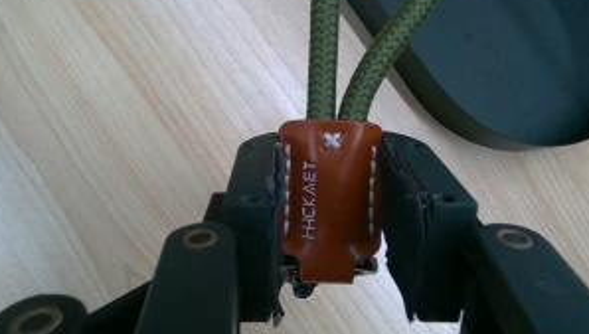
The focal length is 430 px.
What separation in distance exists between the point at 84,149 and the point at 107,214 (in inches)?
1.44

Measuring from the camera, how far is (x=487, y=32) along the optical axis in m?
0.255

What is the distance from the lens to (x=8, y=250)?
21.7 centimetres

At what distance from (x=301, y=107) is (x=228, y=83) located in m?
0.043

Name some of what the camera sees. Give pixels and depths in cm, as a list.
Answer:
- light wooden counter (24, 85): 22.3 cm
- dark oval tray (570, 129): 25.6 cm

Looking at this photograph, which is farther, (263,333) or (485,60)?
(485,60)

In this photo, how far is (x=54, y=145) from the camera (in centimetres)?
22.3

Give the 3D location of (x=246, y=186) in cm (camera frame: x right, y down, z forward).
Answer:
(-0.9, 0.4, 8.0)

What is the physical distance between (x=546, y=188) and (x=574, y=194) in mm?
18

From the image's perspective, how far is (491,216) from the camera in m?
0.247

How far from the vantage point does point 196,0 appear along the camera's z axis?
9.35 inches

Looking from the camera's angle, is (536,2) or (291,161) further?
(536,2)

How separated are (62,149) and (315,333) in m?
0.164

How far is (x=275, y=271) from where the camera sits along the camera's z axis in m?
0.082

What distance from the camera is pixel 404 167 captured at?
3.46 inches

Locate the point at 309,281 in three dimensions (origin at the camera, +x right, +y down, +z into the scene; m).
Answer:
(0.003, 0.026, 0.098)

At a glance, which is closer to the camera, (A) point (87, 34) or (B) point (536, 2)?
(A) point (87, 34)

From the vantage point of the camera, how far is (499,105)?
0.828 feet
